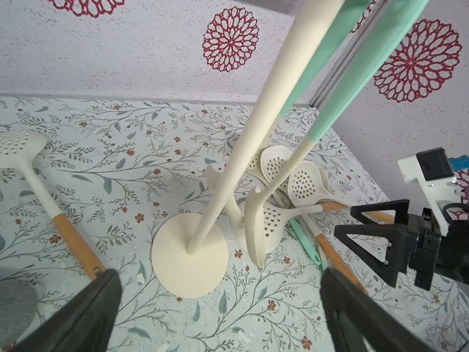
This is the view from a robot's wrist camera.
(1) Find the left/right offset of the teal handle at [391, 28] relative to the tips of the gripper. Roughly is fine. Spell it out.
Solution: Right by three inches.
(2) How far from the camera would you say the teal handle at [391, 28] is? Roughly is fine. Spell it out.
Solution: Four inches.
(3) To aim straight at the teal handle at [391, 28], how far up or down in the gripper frame should the gripper travel? Roughly is fine. Spell it out.
Solution: Up by four inches.
